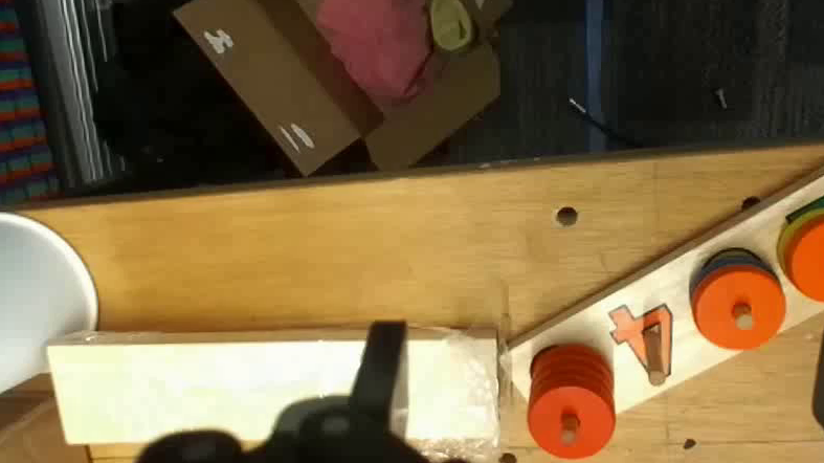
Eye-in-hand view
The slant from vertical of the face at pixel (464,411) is 83 deg.
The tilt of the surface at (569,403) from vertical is 89 deg.
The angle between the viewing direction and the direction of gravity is 21 deg.
